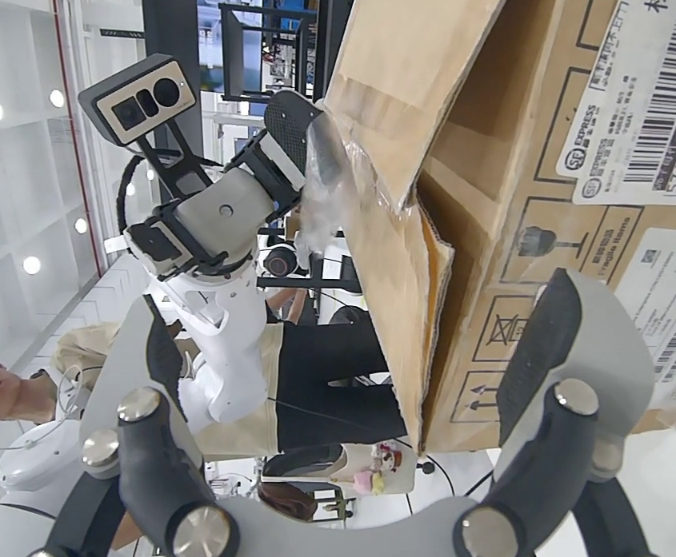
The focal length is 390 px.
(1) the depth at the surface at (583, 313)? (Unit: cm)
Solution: ~8.0 centimeters.
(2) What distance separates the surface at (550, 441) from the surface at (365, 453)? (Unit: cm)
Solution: ~131.3 centimeters.
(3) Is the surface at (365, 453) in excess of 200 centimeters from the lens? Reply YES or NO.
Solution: NO.
